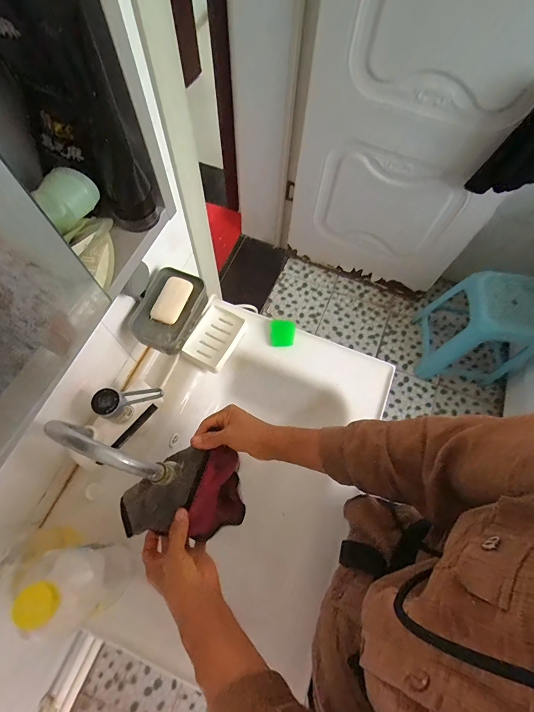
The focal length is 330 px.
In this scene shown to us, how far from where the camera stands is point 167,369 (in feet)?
2.180

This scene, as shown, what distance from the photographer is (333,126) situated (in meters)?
1.192

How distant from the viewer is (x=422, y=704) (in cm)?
21.5

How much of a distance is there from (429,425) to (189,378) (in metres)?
0.441

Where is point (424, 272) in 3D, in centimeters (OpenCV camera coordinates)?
(72.5, -38.5, 153.2)

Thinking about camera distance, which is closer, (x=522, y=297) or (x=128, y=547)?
(x=128, y=547)

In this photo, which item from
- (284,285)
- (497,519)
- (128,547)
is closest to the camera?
(497,519)

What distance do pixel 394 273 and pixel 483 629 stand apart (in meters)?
1.559

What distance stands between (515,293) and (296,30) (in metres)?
1.140

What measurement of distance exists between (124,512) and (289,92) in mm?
1398

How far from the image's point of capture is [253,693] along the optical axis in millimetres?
330

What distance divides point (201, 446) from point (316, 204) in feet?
4.223

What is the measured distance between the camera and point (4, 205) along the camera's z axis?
6.66 inches

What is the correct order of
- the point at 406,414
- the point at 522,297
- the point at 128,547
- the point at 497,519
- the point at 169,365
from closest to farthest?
the point at 497,519
the point at 128,547
the point at 169,365
the point at 522,297
the point at 406,414

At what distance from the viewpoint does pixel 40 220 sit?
18.9cm

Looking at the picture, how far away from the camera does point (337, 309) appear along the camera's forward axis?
5.467 feet

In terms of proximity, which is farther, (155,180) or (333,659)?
(333,659)

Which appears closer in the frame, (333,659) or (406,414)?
(333,659)

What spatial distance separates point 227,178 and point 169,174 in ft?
4.916

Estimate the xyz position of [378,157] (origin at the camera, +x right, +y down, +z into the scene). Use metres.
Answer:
(0.403, -0.716, 1.203)

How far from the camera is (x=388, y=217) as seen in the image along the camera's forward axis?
1.365 metres

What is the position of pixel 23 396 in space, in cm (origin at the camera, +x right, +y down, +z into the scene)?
(-16.8, 2.8, 23.1)

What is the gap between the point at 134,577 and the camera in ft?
1.705
